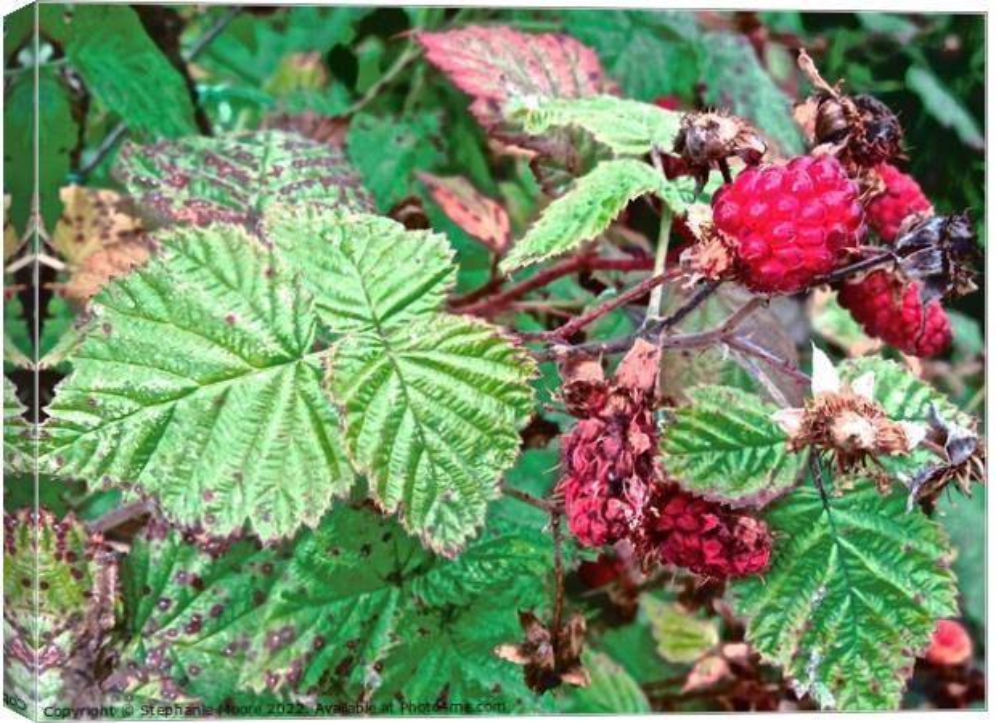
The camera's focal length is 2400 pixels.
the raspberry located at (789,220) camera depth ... 0.307 metres
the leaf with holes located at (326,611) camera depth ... 0.331 metres
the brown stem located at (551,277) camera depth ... 0.343 metres
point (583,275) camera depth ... 0.344 metres
